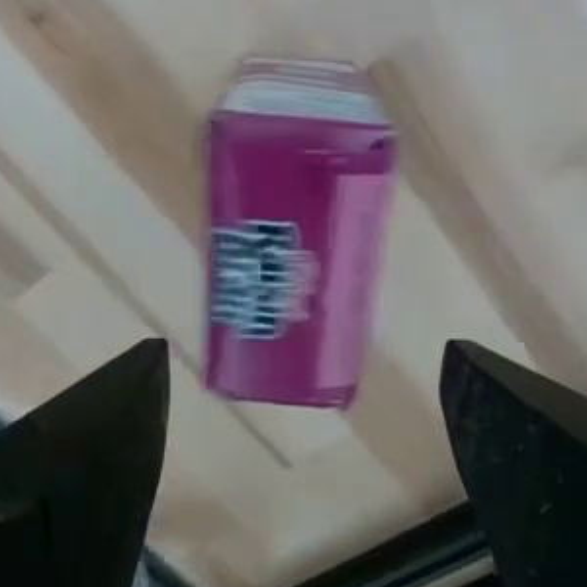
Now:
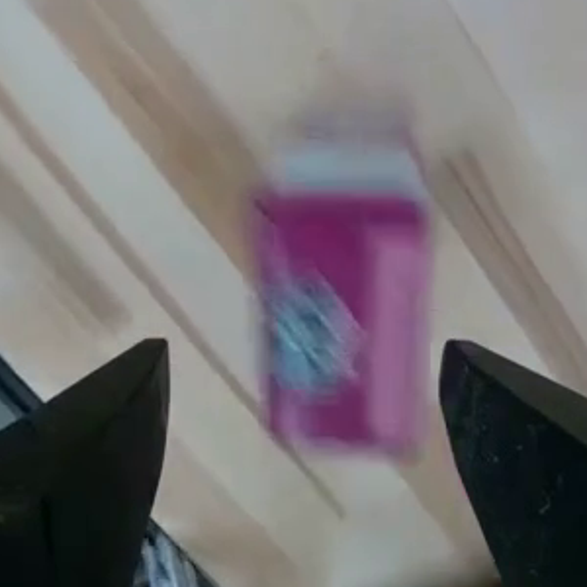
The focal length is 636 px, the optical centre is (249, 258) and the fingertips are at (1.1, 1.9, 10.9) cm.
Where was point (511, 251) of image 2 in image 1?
[440, 169]
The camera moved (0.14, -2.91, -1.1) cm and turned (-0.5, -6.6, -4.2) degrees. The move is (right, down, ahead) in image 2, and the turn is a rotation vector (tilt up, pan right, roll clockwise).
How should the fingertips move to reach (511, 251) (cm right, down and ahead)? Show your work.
In image 1: (440, 169)
Lens distortion: small
With the camera's turn undone = (440, 169) rotated by (0.5, 6.6, 4.2) degrees = (530, 177)
Parallax in y = 177 - 251 = -74 px
Pixels from centre = 177 - 258 = -81 px
Depth = (focal length * move down - pixels from centre * move ahead) / parallax = (636 * (-2.91) - (-81) * (-1.1)) / (-74) = (-1850.76 - 89.1) / (-74) = -1939.86 / (-74) = 26.2 cm
Right of the camera = (x - centre x) * depth / focal length = (511 - 249) * 26.2 / 636 = 10.8 cm
Down from the camera = (y - centre y) * depth / focal length = (251 - 258) * 26.2 / 636 = -0.3 cm
From the fingertips = (right, down, depth) - fingertips = (10.8, -0.3, 26.2) - (1.1, 1.9, 10.9) = (9.7, -2.2, 15.3) cm
Would closing now pinch that exact spot? no
